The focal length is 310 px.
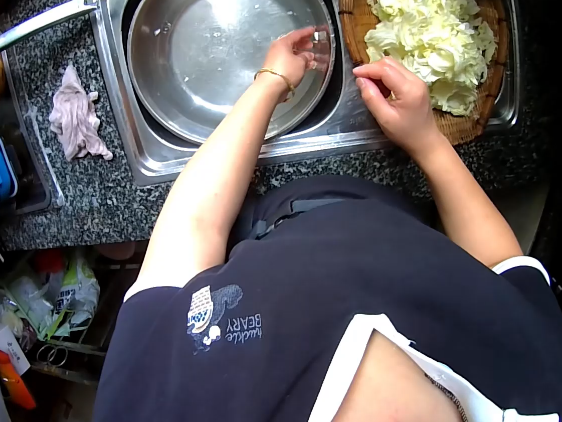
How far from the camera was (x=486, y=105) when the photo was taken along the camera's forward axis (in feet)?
1.346

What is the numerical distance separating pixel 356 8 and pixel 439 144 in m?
0.227

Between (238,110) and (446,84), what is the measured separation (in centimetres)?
31.0

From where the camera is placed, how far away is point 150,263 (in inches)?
11.01

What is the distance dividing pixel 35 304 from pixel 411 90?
1.317 meters

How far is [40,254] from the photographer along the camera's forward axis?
3.216ft

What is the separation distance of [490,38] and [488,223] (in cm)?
31.1

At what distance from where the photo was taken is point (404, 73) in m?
0.281

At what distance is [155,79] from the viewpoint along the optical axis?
458 millimetres

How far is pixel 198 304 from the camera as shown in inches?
7.72

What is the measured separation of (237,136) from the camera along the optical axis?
34.1 centimetres

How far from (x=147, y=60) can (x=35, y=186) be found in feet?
1.132

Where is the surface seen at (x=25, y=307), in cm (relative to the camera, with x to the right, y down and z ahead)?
(-95.6, 38.5, 83.1)

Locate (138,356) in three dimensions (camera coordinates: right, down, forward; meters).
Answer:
(-0.095, 0.101, 0.179)

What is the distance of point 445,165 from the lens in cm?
31.0

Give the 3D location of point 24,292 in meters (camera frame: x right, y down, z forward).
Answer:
(-0.958, 0.325, 0.839)

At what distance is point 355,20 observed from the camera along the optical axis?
0.369 metres

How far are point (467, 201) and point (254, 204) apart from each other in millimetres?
283
